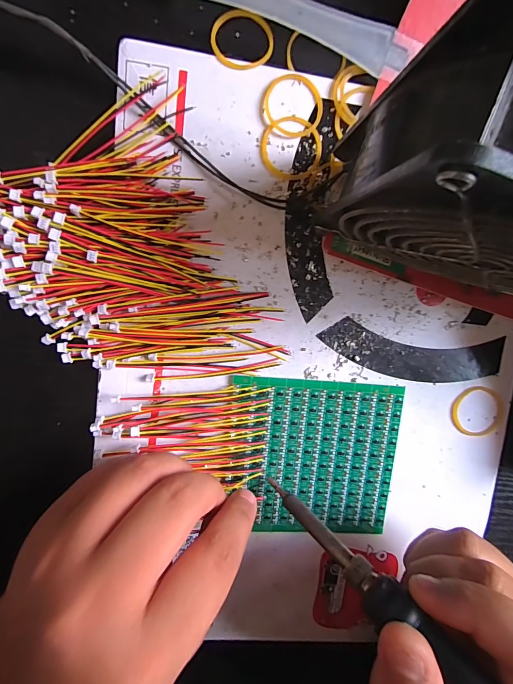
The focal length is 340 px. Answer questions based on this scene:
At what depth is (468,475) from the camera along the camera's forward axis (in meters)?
0.214

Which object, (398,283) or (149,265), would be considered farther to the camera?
(398,283)

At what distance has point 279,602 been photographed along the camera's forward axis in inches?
8.45

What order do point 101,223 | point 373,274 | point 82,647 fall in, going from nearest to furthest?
1. point 82,647
2. point 101,223
3. point 373,274

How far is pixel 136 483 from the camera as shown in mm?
140

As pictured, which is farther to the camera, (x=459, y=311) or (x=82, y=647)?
(x=459, y=311)

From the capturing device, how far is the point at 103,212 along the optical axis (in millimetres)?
164

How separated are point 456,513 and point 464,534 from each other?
0.201 feet

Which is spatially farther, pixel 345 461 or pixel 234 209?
pixel 345 461

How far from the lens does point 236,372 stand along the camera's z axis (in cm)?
19.0

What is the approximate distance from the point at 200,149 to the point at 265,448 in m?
0.165

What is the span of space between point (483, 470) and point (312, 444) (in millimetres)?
113

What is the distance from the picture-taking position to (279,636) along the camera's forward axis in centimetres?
21.5

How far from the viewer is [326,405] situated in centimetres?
19.7

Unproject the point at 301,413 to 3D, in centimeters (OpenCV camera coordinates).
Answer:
(2.6, 4.1, 19.7)

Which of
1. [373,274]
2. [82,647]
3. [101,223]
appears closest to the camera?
[82,647]

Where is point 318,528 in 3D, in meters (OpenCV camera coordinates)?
(0.031, 0.093, 0.171)

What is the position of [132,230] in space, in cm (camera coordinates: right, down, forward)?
(-6.1, -5.5, 16.7)

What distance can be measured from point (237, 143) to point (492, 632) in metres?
0.230

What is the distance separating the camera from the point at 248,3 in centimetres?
16.0

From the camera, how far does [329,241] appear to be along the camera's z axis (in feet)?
0.605

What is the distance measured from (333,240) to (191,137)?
9.0cm

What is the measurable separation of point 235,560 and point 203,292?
0.123 metres
